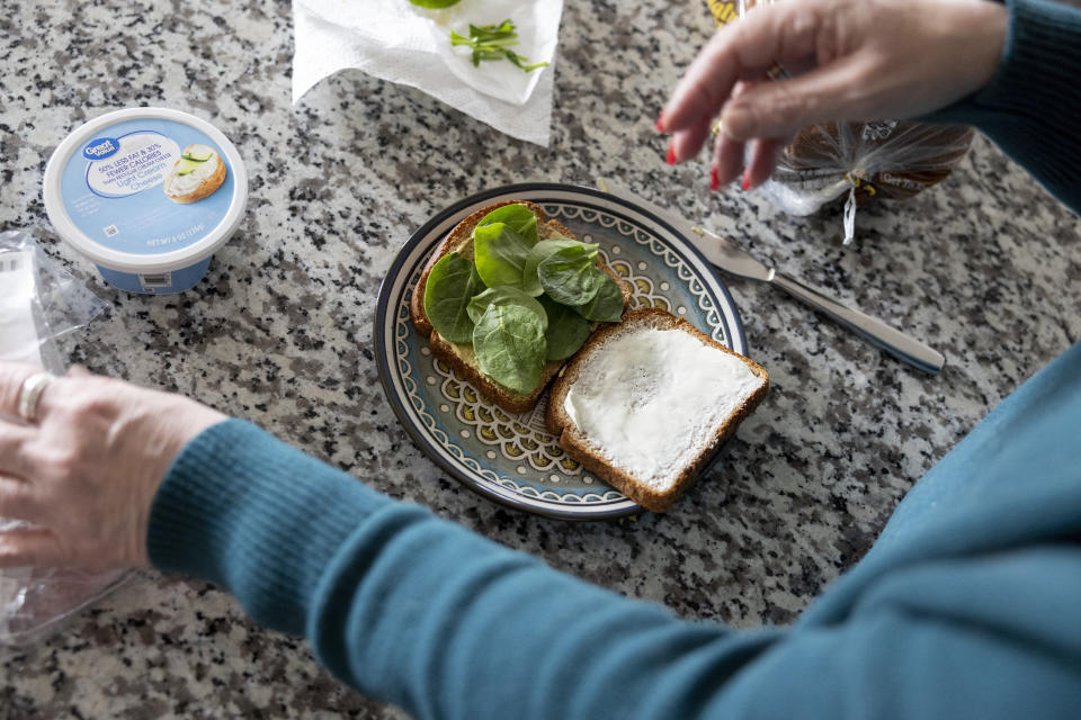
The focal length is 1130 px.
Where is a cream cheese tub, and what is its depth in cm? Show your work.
Location: (145, 196)
Edges: (46, 182), (242, 209)
Apparent size = sqrt((242 - 46)**2 + (209 - 182)**2) = 198 px
True size ~ 10.7 cm
Distance = focal length * true size / apparent size = 1130 * 10.7 / 198 = 61.1 cm
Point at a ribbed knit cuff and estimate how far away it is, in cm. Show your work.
Location: (255, 519)
Edges: (158, 492), (340, 543)
Apparent size = sqrt((340 - 158)**2 + (543 - 492)**2) = 189 px
True size ~ 8.1 cm
Distance = focal length * true size / apparent size = 1130 * 8.1 / 189 = 48.4 cm
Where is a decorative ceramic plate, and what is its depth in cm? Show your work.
Location: (524, 437)
Edges: (432, 457), (666, 224)
Apparent size = sqrt((666 - 432)**2 + (457 - 224)**2) = 330 px
True size ~ 18.4 cm
Distance = focal length * true size / apparent size = 1130 * 18.4 / 330 = 63.0 cm
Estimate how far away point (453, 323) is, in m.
0.618
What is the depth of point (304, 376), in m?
0.632
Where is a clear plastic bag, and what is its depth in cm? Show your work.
Location: (864, 163)
Edges: (762, 186), (970, 143)
Apparent size = sqrt((970 - 762)**2 + (186 - 143)**2) = 212 px
True size ~ 12.7 cm
Distance = focal length * true size / apparent size = 1130 * 12.7 / 212 = 67.7 cm
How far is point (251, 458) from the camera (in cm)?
48.6
